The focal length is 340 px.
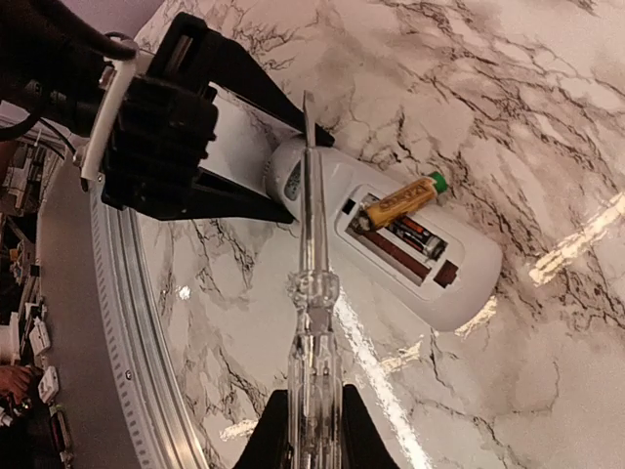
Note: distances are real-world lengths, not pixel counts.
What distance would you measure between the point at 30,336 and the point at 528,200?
2.810 feet

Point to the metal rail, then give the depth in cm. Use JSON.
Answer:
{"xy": [128, 371], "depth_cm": 28.5}

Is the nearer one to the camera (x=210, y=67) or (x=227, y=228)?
(x=210, y=67)

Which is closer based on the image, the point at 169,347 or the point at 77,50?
the point at 77,50

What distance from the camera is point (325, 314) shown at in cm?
8.3

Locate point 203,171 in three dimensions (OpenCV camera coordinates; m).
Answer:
(-0.061, -0.036, 0.194)

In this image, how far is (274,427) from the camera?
0.07m

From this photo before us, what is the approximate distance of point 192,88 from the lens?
0.445ft

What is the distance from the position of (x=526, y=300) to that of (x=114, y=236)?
1.303 ft

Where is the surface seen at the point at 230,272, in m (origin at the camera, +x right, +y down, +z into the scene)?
(-0.051, 0.027, 0.226)

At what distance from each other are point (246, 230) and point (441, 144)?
0.13 meters

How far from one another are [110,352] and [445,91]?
39.7cm

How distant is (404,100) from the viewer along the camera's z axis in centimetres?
17.1

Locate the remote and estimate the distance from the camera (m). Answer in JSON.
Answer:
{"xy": [470, 269], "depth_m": 0.120}

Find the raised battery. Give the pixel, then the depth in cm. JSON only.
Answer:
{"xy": [399, 201], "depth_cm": 13.8}

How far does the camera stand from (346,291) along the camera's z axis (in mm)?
174

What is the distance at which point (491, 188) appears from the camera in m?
0.14

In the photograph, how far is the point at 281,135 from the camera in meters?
0.22

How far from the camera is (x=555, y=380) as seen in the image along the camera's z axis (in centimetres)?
10.6

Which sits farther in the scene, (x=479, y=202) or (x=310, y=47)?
(x=310, y=47)
